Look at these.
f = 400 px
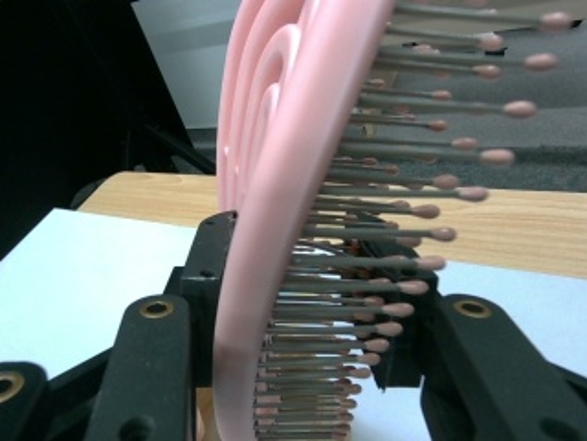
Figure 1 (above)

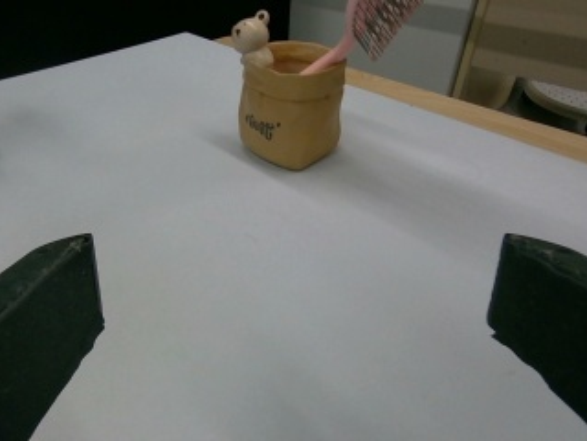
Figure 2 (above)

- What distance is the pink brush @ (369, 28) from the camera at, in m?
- 0.261 m
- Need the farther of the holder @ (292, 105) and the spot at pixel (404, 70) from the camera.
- the spot at pixel (404, 70)
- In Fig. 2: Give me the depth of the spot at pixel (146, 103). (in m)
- 0.415 m
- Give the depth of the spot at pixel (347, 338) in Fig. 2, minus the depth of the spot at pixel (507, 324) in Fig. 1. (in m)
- 0.129 m
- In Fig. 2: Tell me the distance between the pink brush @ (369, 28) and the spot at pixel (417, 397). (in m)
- 0.217 m
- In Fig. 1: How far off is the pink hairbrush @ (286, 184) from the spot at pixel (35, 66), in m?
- 1.414 m
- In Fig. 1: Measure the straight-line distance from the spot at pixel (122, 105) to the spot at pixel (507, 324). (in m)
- 1.406 m
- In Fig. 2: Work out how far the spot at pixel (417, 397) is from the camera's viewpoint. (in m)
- 0.179 m
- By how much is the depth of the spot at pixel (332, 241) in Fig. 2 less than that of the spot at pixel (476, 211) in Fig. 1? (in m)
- 0.068 m
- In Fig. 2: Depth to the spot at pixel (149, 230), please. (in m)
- 0.258 m
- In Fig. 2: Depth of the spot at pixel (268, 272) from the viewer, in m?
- 0.233 m
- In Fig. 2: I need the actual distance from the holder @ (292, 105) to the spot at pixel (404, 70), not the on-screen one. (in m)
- 1.316 m
